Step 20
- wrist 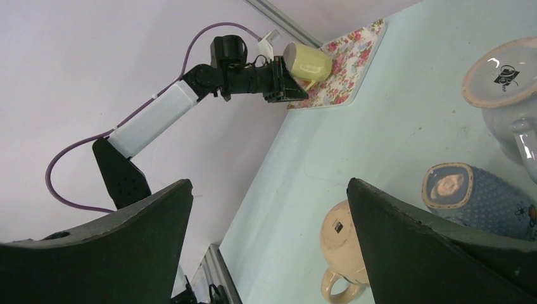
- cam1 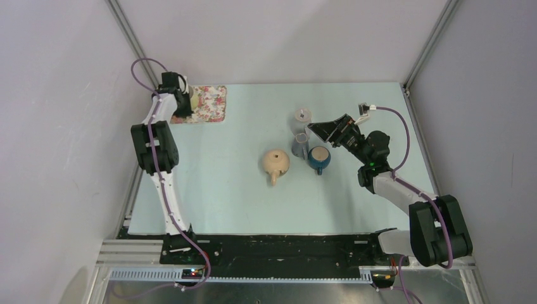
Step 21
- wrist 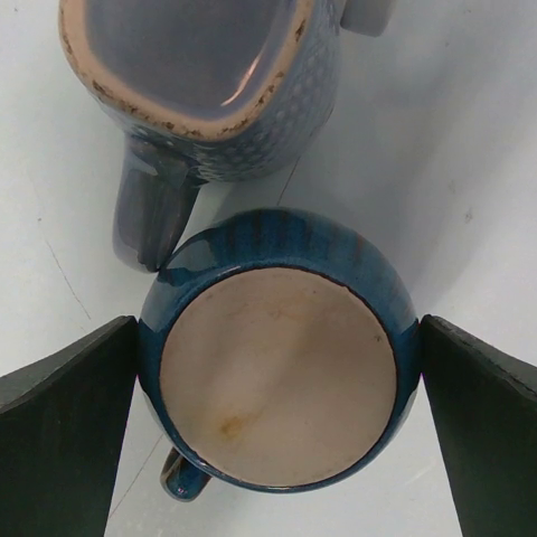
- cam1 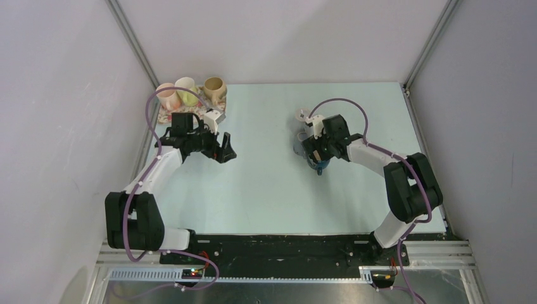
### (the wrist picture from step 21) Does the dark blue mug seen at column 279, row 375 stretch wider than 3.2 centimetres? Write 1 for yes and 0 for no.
1

